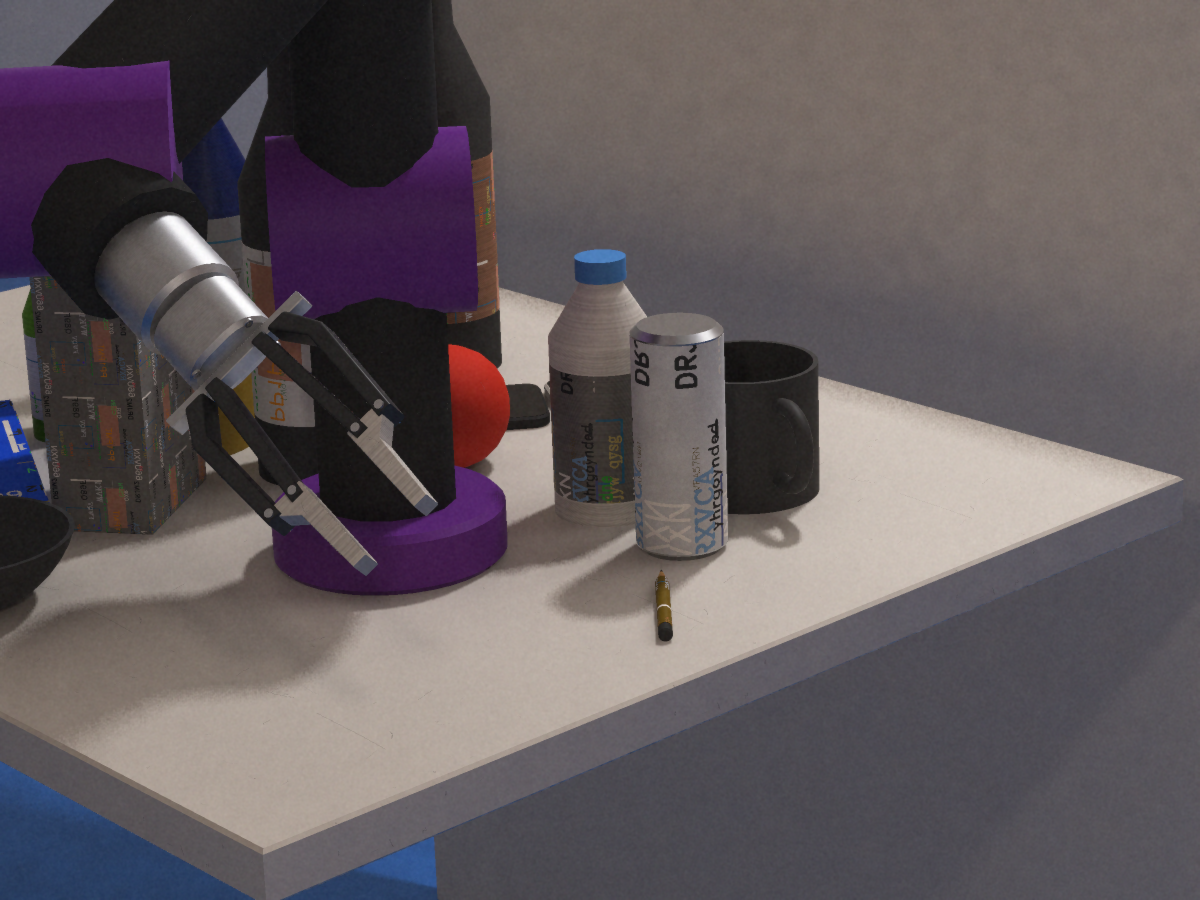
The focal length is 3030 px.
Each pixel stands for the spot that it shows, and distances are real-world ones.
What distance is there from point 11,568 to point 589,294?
1.202 feet

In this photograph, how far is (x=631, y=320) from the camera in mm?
1759

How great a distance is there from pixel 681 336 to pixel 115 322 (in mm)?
334

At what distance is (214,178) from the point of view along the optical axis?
2.01 meters

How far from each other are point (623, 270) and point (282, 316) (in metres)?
0.38

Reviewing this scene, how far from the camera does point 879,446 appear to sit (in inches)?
75.00

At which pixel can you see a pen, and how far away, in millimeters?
(663, 608), 1641 millimeters

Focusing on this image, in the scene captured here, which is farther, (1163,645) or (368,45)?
(1163,645)

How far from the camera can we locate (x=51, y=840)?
9.616 ft

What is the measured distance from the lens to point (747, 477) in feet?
5.87

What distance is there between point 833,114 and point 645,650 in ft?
2.21

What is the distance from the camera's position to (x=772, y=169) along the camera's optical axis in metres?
2.23

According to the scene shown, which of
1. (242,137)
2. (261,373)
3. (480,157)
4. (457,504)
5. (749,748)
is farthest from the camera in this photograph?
(242,137)

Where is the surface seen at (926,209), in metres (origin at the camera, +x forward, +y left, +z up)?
(2.123, -0.228, 0.168)

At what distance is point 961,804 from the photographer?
2244 mm

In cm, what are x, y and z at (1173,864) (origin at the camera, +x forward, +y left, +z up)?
(210.2, -39.7, -28.7)

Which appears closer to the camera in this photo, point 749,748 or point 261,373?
point 261,373

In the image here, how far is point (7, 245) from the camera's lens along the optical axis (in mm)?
1468
